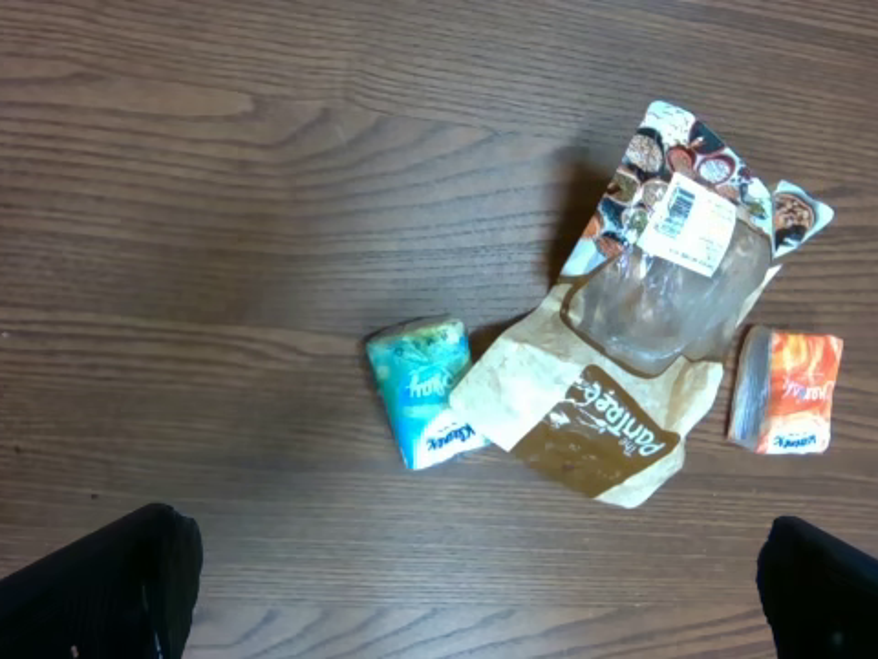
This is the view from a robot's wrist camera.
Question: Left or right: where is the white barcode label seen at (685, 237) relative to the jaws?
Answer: Right

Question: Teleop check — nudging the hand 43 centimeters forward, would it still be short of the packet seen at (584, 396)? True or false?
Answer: False

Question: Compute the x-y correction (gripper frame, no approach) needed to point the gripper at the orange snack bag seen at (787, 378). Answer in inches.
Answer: Right 7.3 inches / down 4.2 inches

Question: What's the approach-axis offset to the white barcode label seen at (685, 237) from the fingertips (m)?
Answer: 0.216 meters

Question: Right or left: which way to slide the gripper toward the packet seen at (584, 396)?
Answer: Right

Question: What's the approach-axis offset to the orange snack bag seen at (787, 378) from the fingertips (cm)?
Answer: 23.2 centimeters

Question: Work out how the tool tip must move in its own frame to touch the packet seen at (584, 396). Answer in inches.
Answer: Right 2.2 inches / down 3.6 inches / forward 7.4 inches

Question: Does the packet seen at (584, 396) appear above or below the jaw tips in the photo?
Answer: Above

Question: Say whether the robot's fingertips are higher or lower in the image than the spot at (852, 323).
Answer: Lower

